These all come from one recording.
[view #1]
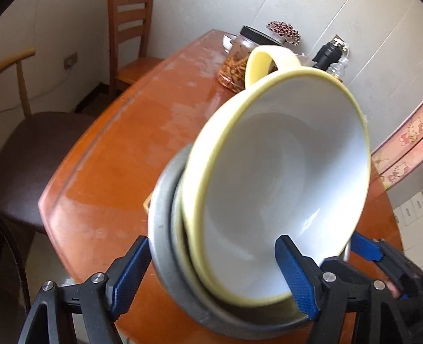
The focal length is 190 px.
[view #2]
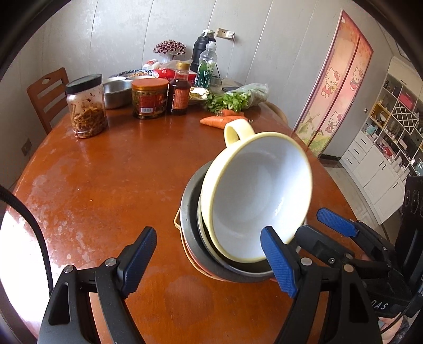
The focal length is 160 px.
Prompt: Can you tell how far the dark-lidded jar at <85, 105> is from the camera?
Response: 24.0 centimeters from the camera.

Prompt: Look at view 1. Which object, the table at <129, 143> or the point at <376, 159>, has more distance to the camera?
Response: That would be the point at <376, 159>.

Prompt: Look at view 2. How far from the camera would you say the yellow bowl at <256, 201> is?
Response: Around 16.0 centimeters.

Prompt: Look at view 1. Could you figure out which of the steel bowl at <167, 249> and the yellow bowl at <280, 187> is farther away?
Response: My answer is the yellow bowl.

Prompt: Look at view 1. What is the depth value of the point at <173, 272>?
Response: Maybe 7.8 centimeters.

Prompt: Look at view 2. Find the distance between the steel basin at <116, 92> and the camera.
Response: Roughly 34.5 centimeters.

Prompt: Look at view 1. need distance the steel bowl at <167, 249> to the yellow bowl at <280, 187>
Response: 7.5 centimeters

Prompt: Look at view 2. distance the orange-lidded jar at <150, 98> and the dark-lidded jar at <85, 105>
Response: About 16.4 centimeters, straight-line.

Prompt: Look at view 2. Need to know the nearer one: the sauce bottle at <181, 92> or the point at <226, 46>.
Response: I'd say the sauce bottle at <181, 92>.

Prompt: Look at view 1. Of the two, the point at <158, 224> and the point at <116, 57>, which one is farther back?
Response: The point at <116, 57> is further.

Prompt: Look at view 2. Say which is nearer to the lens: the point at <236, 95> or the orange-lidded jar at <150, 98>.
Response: Closer: the orange-lidded jar at <150, 98>

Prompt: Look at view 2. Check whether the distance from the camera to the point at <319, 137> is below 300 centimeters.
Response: yes

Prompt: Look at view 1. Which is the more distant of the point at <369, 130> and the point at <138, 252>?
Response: It's the point at <369, 130>.

